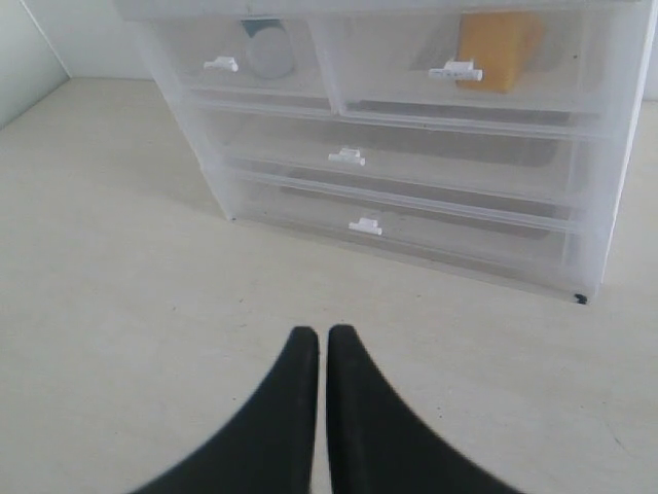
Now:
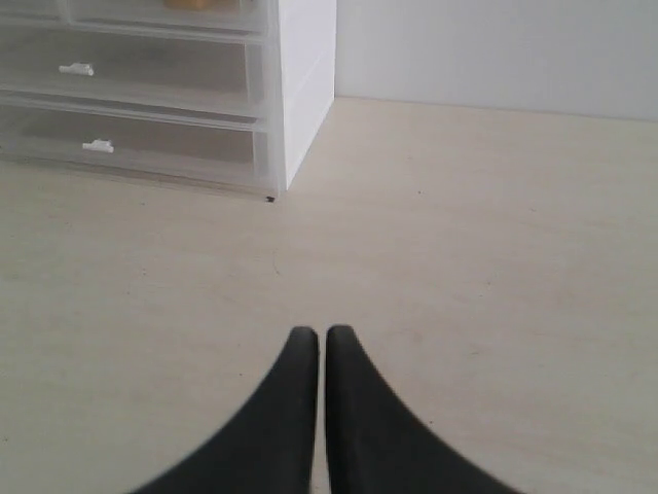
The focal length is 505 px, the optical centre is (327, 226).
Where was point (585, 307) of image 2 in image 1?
out of view
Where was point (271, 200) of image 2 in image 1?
[583, 300]
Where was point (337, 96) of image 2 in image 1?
[643, 101]
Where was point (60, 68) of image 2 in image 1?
[328, 156]
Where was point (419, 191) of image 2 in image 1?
out of view
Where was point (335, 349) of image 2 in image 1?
on the gripper
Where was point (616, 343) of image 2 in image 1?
out of view
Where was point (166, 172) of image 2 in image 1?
[440, 250]
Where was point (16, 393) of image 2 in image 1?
out of view
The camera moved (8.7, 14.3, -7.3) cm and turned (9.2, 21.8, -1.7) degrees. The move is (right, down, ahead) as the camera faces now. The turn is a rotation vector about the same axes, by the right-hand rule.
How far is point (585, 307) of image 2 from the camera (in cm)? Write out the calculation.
In image 1: out of view, so can't triangulate
Depth by eye ≈ 36.2 cm
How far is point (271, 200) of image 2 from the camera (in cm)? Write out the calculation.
In image 1: (583, 300)
Lens distortion: small
Corrected for the turn = (583, 300) rotated by (-9.2, -21.8, 1.7) degrees = (373, 378)
Shift in y = 378 − 200 = 178 px
Pixels from centre = 378 − 226 = 152 px
Depth = (focal length × move down − pixels from centre × move ahead) / shift = (505 × 14.3 − 152 × (-7.3)) / 178 = (7221.5 − (-1109.6)) / 178 = 8331.1 / 178 = 46.8 cm
